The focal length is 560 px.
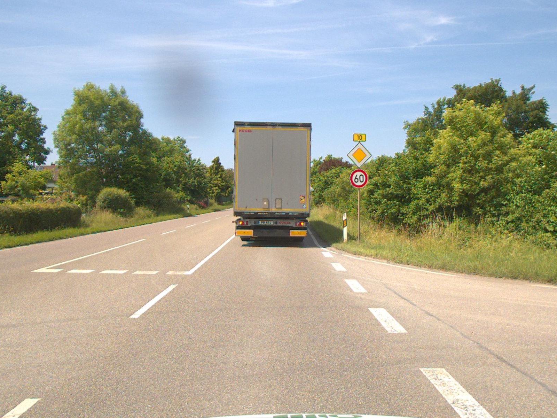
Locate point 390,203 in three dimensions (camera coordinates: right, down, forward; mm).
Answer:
(5316, -257, 26649)

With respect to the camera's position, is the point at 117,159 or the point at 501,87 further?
the point at 501,87

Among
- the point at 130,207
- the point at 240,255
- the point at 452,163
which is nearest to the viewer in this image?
the point at 240,255

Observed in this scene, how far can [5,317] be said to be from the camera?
289 inches

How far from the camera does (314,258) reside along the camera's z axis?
1517 centimetres

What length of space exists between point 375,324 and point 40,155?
234 ft

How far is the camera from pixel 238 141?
17.8 m

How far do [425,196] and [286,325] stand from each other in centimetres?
1717

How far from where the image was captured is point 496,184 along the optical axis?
22.3 m

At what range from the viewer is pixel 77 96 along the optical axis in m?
47.4

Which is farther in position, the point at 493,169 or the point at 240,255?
the point at 493,169

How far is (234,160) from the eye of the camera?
18042 mm

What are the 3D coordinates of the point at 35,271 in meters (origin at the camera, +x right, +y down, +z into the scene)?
(-5.17, 1.26, 12.05)

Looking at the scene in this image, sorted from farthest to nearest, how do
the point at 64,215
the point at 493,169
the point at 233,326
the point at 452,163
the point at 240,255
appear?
the point at 64,215, the point at 452,163, the point at 493,169, the point at 240,255, the point at 233,326

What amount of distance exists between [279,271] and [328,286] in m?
2.26

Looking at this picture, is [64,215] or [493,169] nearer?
[493,169]

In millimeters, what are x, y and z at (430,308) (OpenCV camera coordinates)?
(2219, 1387, 8199)

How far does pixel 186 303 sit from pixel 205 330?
1.72 metres

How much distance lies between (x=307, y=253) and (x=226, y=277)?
553 centimetres

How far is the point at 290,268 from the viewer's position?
42.3 feet

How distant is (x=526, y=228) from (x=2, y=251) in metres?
17.0

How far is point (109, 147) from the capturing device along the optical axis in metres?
46.1

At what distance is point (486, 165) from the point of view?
20770 mm
